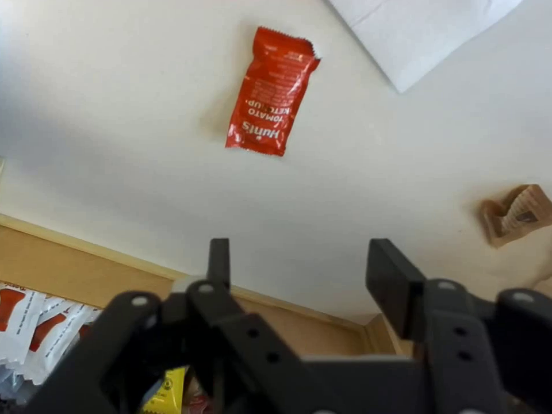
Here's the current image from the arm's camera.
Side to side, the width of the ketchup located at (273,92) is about 3.4 centimetres.
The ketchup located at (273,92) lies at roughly 22.0 centimetres from the camera.
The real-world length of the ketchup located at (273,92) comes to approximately 6.4 centimetres.
